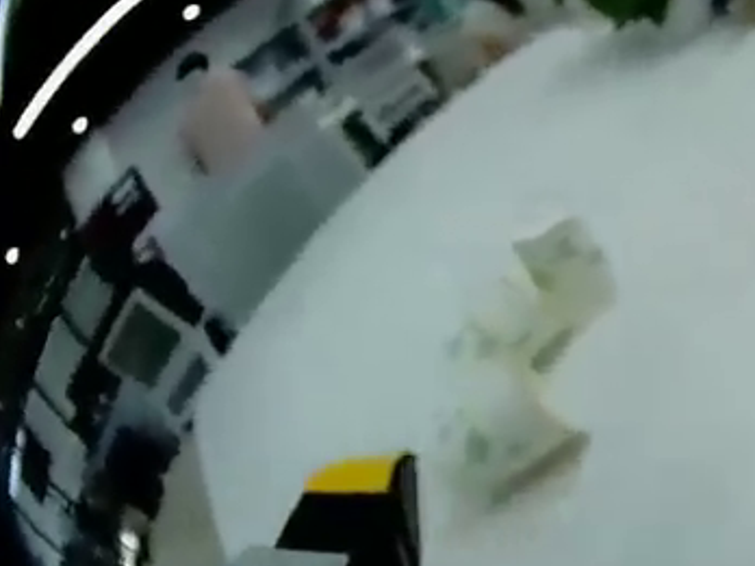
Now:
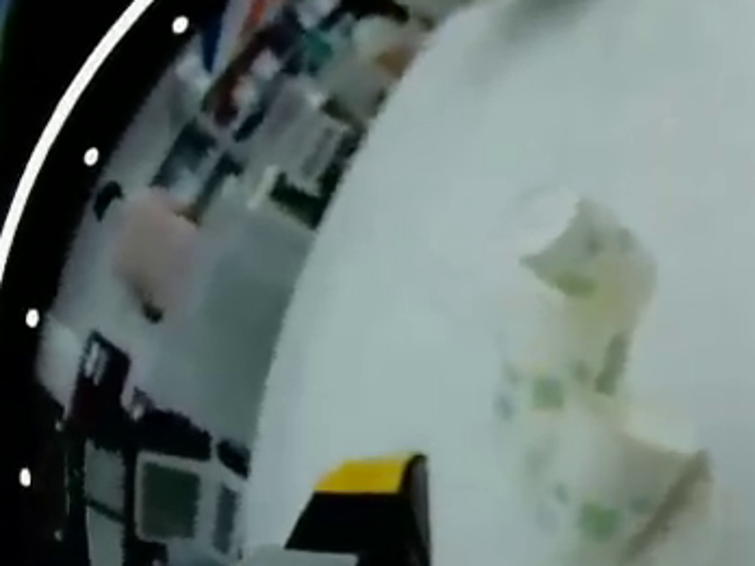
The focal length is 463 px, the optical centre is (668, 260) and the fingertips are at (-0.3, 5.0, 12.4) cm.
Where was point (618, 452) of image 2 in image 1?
[522, 410]
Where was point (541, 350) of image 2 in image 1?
[499, 317]
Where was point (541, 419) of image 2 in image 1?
[476, 367]
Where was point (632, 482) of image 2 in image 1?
[517, 426]
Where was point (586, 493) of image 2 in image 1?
[481, 421]
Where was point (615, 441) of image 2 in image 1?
[524, 401]
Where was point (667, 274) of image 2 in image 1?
[622, 297]
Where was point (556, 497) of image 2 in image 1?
[460, 419]
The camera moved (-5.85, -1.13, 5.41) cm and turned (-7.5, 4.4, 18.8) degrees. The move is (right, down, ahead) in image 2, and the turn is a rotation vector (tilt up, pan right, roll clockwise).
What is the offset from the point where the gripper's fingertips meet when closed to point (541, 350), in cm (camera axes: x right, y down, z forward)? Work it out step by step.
In image 1: (499, 317)
Lens distortion: too large to triangulate
Estimated depth: about 24.2 cm
Right of the camera: about -6.9 cm
Down from the camera: about 4.9 cm
From the fingertips = (right, down, depth) - fingertips = (-6.9, 4.9, 24.2) - (-0.3, 5.0, 12.4) = (-6.6, -0.1, 11.8) cm
Between the fingers? no
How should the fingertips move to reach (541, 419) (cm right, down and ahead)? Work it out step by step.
In image 1: (476, 367)
Lens distortion: too large to triangulate
Estimated depth: about 22.5 cm
Right of the camera: about -6.7 cm
Down from the camera: about 8.3 cm
From the fingertips = (right, down, depth) - fingertips = (-6.7, 8.3, 22.5) - (-0.3, 5.0, 12.4) = (-6.4, 3.3, 10.1) cm
Between the fingers? no
